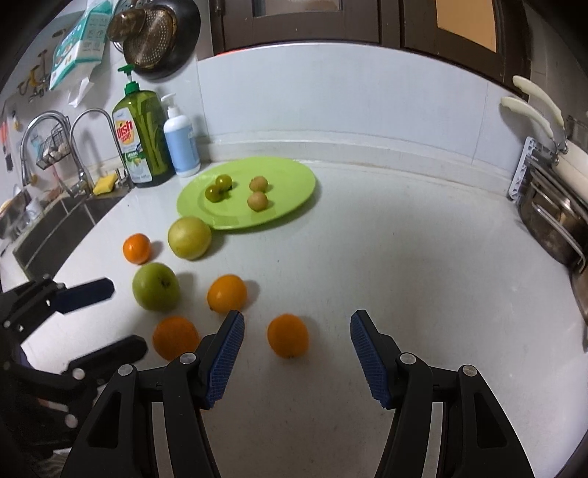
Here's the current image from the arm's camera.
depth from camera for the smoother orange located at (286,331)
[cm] About 15.9 centimetres from the camera.
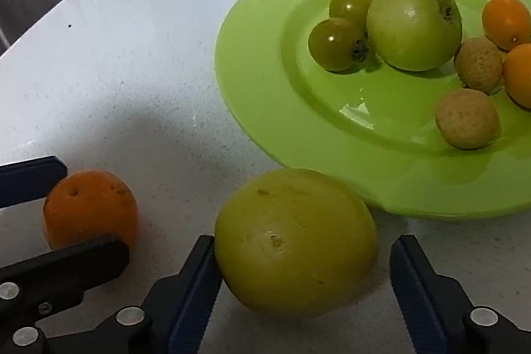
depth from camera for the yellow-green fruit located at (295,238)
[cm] About 9.6 centimetres from the camera.
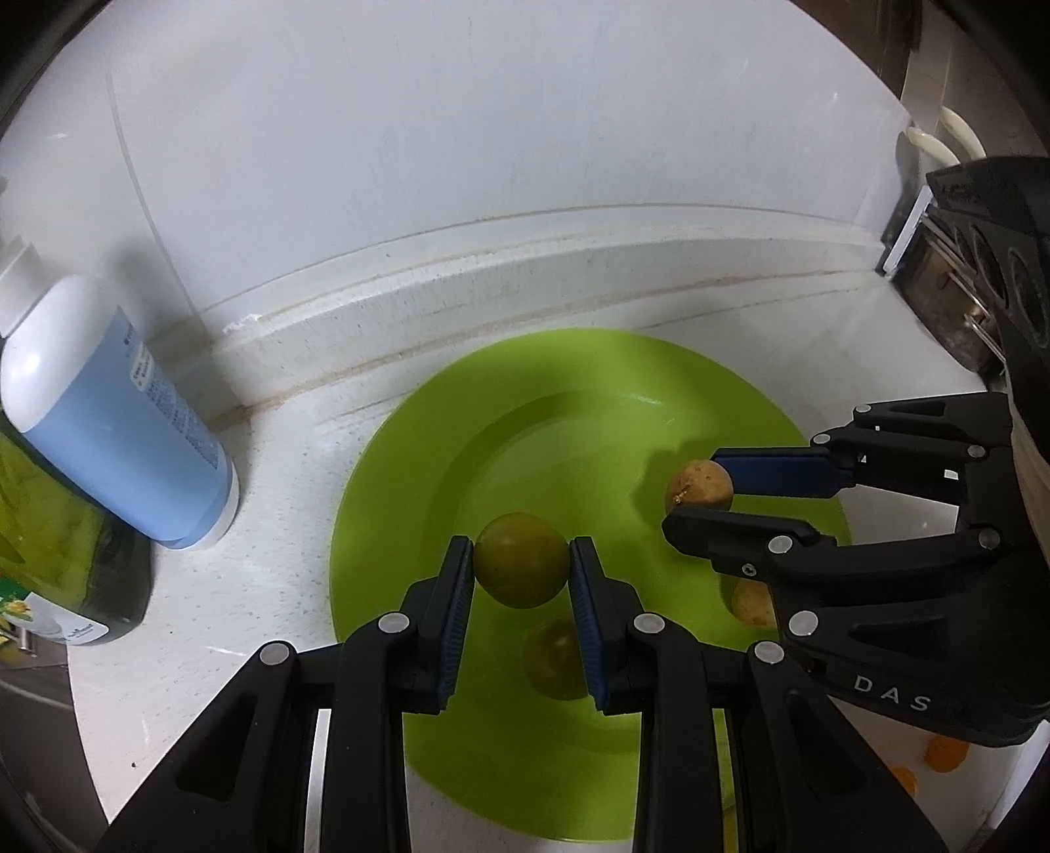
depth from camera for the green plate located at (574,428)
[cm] About 18.2 centimetres from the camera.
